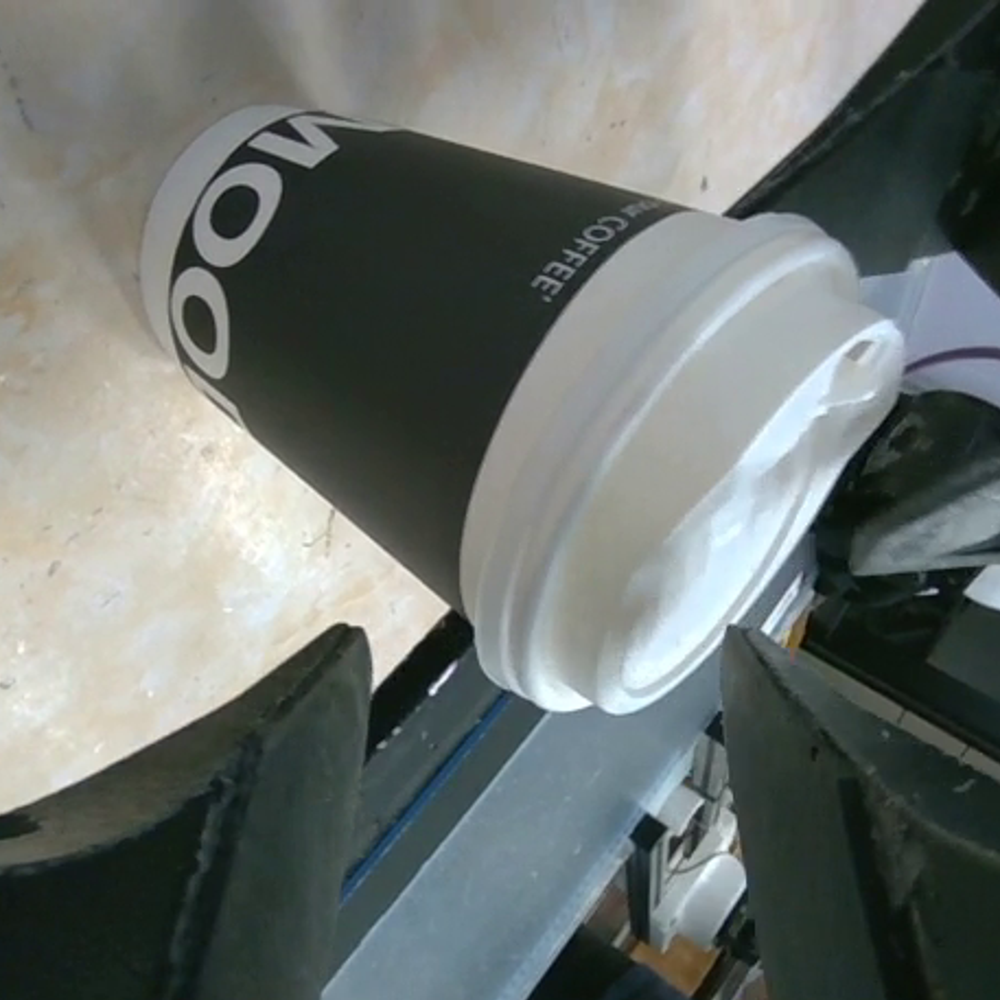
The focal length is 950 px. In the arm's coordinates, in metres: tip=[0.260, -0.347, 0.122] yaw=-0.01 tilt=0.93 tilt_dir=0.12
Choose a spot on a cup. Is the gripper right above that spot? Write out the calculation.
Cup: pixel (432, 373)
Spot straight below the gripper: (133, 401)
Error right in the image ≈ 0.003 m
Error up in the image ≈ 0.042 m
Image right, in the arm's axes = (cos(yaw), sin(yaw)) = (cos(-0.01), sin(-0.01)) = (1.000, -0.010)
Image up, in the arm's axes = (-sin(yaw), cos(yaw)) = (0.010, 1.000)
Move = error right × image right + error up × image up = 0.003 × (1.000, -0.010) + 0.042 × (0.010, 1.000) = (0.003, 0.042) m
Goal = tip + move = (0.260, -0.347) + (0.003, 0.042) = (0.263, -0.305) m
Distance to move = √(0.003² + 0.042²) = 0.042 m
Lined up (within 0.02 m)? 0.042 ≥ 0.02, so no
